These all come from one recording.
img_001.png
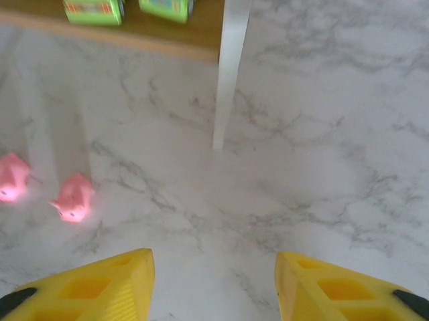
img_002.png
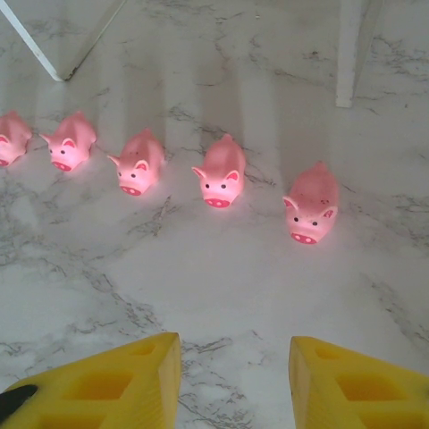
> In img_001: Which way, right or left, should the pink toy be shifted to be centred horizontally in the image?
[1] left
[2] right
2
